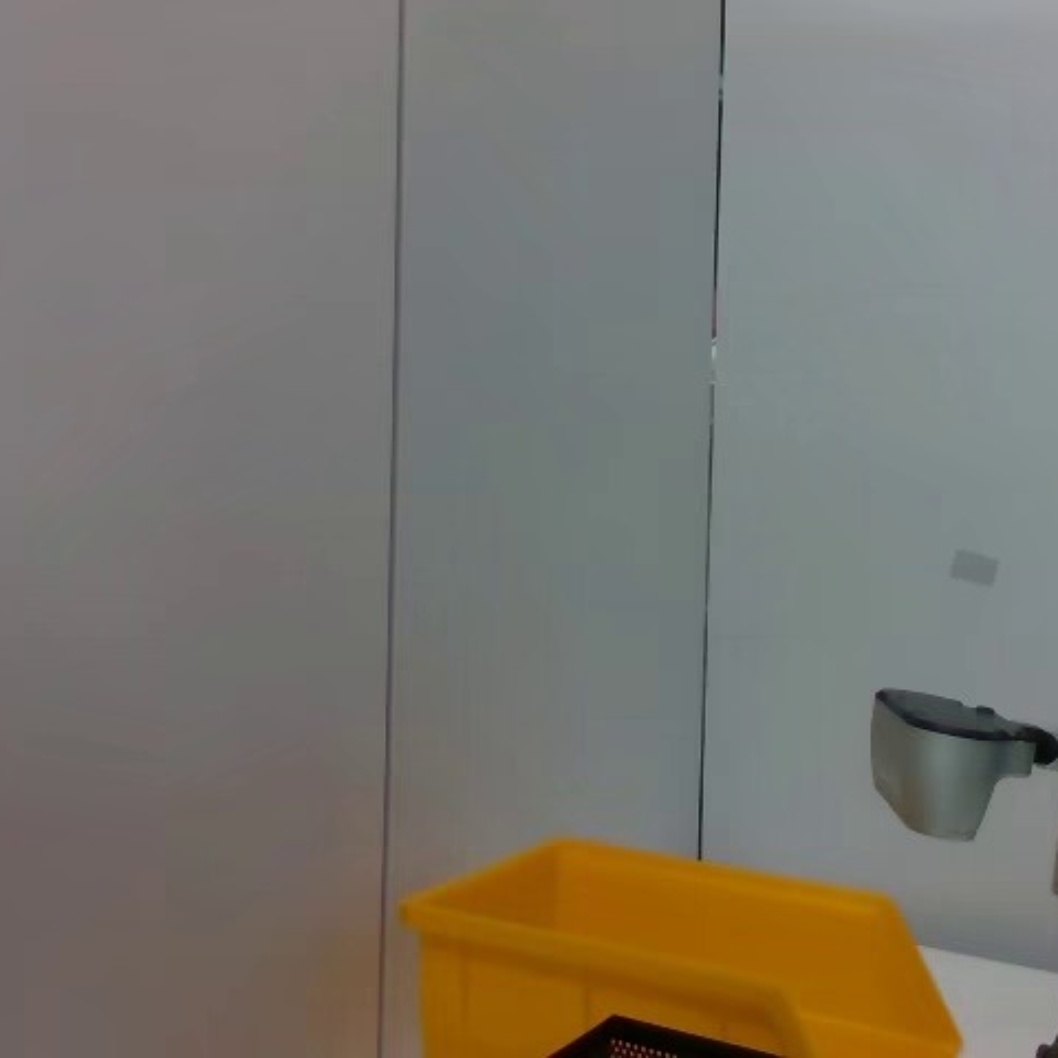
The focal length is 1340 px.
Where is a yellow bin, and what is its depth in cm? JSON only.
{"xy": [743, 986], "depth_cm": 51.9}
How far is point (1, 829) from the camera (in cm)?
48.5
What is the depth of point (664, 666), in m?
0.985
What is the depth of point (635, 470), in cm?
92.8
